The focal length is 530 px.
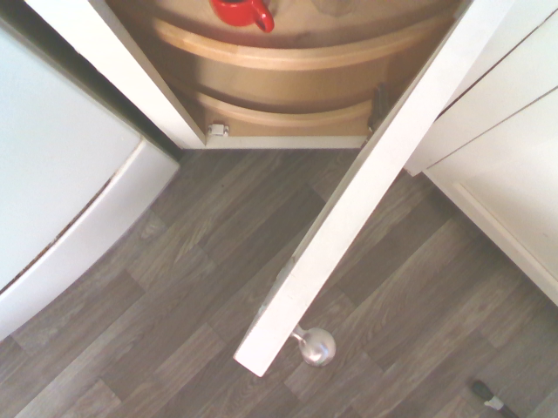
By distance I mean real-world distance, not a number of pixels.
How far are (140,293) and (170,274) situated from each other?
0.074 meters

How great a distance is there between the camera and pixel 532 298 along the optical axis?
110.4 centimetres

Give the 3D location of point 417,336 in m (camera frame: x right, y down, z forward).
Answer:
(0.285, 0.276, 1.105)

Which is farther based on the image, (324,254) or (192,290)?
(192,290)

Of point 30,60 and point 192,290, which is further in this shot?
point 192,290

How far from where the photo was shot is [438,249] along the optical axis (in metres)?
1.112

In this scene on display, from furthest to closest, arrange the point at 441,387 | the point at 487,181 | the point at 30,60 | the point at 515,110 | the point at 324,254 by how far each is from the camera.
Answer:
the point at 441,387
the point at 487,181
the point at 515,110
the point at 30,60
the point at 324,254

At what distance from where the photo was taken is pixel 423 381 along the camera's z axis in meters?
1.101

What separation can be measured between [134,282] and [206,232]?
0.183 m

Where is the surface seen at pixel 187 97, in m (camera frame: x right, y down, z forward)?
(-0.172, -0.198, 0.987)

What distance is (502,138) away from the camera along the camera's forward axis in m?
0.727

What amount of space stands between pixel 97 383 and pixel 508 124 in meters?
0.933

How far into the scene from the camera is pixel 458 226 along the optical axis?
1114 millimetres

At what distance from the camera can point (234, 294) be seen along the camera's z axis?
1.120 m

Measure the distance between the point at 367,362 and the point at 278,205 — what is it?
0.376m

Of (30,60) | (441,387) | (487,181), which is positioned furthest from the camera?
(441,387)

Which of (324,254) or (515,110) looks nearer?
(324,254)

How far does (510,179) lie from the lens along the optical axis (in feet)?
2.671

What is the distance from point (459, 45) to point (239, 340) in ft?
3.012

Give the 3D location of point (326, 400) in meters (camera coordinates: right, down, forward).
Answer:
(0.096, 0.408, 1.104)

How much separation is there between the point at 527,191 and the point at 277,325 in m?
0.630

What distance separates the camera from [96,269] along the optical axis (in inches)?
44.44

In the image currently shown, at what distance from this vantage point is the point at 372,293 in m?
1.110
